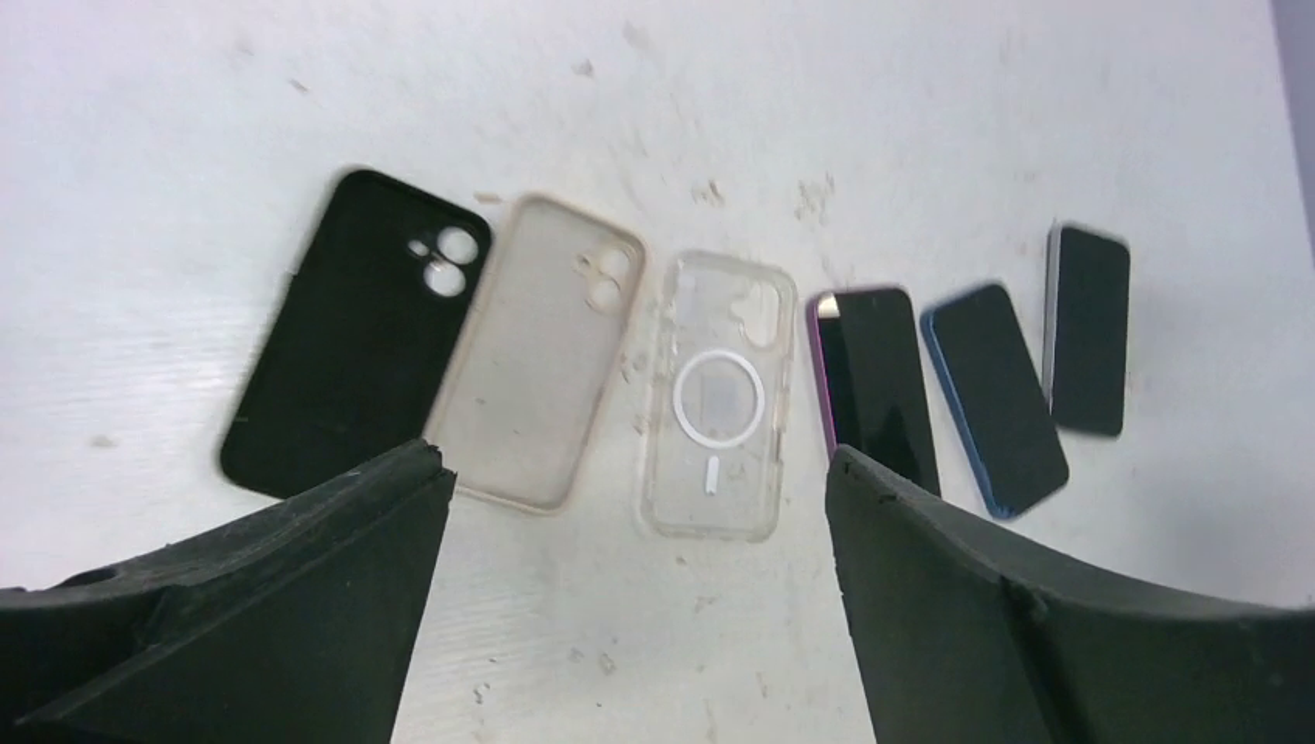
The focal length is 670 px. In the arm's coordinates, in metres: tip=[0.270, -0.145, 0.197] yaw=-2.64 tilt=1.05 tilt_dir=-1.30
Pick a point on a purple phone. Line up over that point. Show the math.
Purple phone: pixel (861, 318)
Where the gripper would land: (501, 459)
Gap right in the image ≈ 0.206 m
Gap up in the image ≈ 0.085 m
Image right, in the arm's axes = (cos(yaw), sin(yaw)) = (cos(-2.64), sin(-2.64)) = (-0.877, -0.481)
Image up, in the arm's axes = (-sin(yaw), cos(yaw)) = (0.481, -0.877)
Move = gap right · image right + gap up · image up = 0.206 · (-0.877, -0.481) + 0.085 · (0.481, -0.877) = (-0.140, -0.174) m
Goal = tip + move = (0.270, -0.145) + (-0.140, -0.174) = (0.130, -0.319) m
Distance to move = √((-0.140)² + (-0.174)²) = 0.223 m
Lined up already (within 0.02 m)? 0.223 ≥ 0.02, so no
